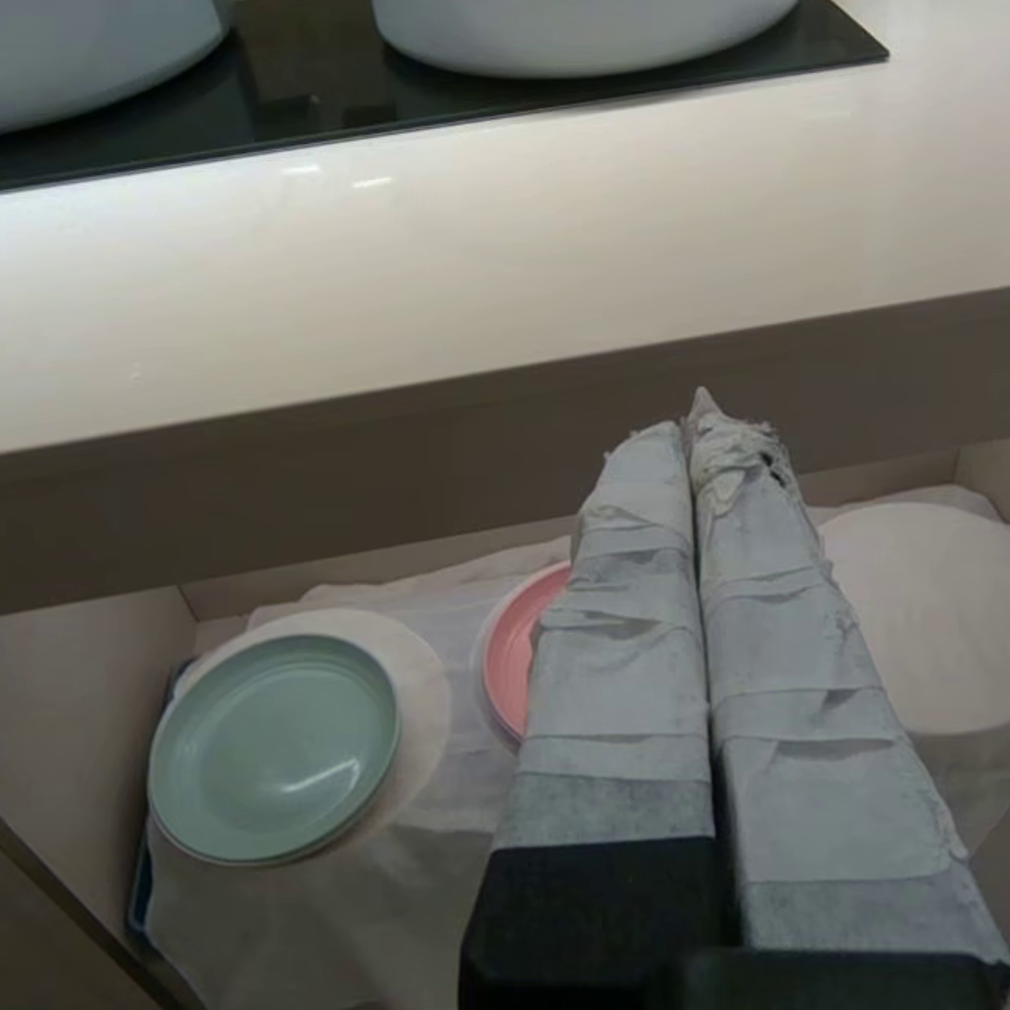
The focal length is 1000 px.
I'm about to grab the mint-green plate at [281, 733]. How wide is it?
18.5 cm

